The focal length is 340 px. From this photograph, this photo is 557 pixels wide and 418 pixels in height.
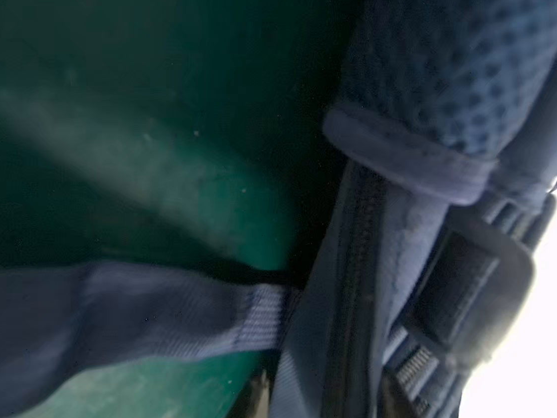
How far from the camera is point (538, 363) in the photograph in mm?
534

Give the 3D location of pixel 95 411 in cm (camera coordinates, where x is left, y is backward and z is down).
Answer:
(5.1, -10.3, 5.3)

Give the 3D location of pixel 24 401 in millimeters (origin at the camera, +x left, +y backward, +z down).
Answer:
(52, -77, 37)

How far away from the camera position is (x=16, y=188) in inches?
2.44

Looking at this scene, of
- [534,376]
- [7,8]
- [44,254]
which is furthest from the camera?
[534,376]

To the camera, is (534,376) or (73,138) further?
(534,376)

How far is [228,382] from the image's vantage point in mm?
139

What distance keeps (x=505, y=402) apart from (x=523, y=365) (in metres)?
0.069

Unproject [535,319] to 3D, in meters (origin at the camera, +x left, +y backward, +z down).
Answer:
(-0.457, -0.544, 0.184)

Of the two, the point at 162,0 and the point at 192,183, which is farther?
the point at 192,183

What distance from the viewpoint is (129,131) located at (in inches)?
2.69

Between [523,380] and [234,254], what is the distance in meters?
0.675

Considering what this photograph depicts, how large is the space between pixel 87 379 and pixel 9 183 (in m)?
0.056

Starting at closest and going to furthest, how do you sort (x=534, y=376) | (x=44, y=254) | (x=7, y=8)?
(x=7, y=8) → (x=44, y=254) → (x=534, y=376)

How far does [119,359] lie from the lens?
0.280ft

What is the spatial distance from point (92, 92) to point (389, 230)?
6.4 cm

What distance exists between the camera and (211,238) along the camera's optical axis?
0.103 meters

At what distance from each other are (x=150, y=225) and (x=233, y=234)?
2.8cm

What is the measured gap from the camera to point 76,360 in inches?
3.17

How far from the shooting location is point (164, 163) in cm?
7.9

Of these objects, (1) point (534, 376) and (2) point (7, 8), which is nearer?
(2) point (7, 8)

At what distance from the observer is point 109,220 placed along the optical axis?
78 millimetres
